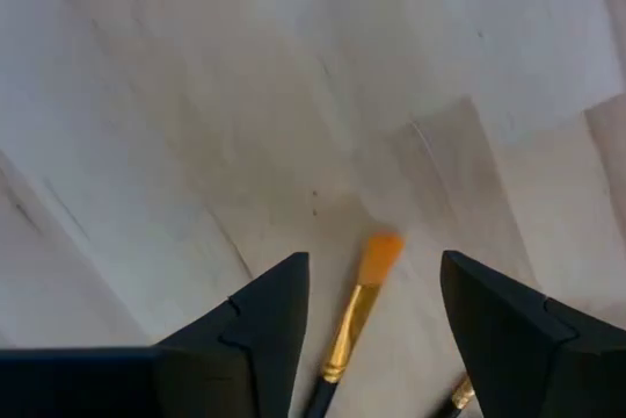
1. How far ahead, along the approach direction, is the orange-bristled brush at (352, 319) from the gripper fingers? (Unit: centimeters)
1.4 cm from the fingertips.
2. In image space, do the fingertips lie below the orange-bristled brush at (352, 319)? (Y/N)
N.
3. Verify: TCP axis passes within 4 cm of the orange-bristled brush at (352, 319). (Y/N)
Y
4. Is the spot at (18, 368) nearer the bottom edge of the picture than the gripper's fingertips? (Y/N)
Y.
